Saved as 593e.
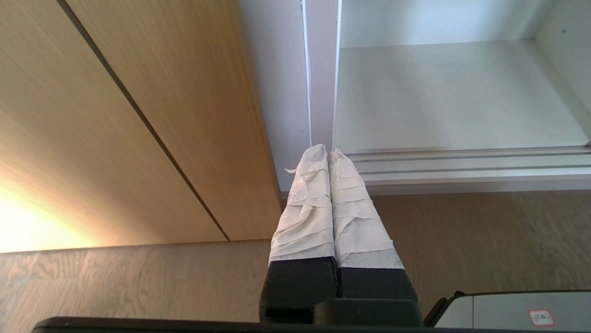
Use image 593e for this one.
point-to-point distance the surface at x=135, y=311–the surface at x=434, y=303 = 69.6 cm
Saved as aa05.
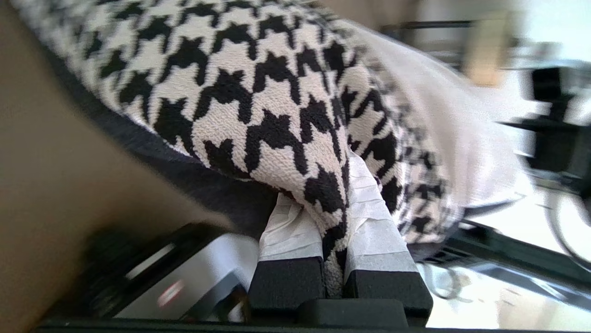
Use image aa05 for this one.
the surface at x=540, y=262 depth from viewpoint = 45.2 cm
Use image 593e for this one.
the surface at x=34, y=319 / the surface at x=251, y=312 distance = 53.3 cm
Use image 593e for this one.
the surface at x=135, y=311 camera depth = 72.0 cm
